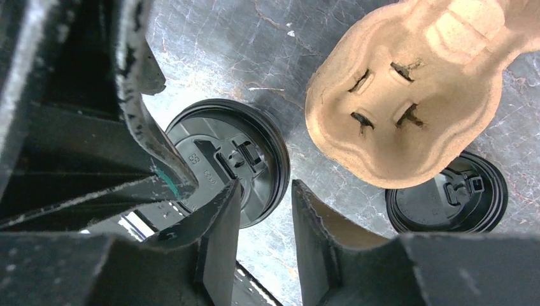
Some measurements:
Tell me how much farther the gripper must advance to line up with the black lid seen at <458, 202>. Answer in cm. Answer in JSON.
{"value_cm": 3.9}
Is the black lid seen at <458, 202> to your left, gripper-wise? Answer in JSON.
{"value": false}
